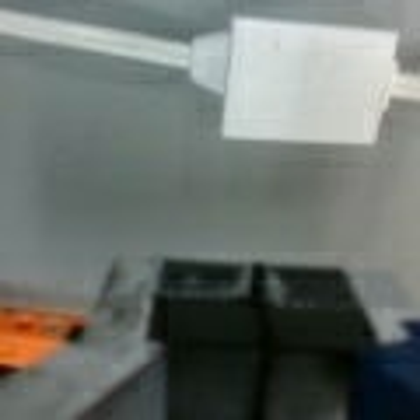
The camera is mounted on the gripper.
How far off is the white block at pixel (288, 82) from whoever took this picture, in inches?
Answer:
~5.5 inches.
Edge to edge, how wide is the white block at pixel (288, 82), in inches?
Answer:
~1.1 inches.
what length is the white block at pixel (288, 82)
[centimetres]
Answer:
~4.5 centimetres.
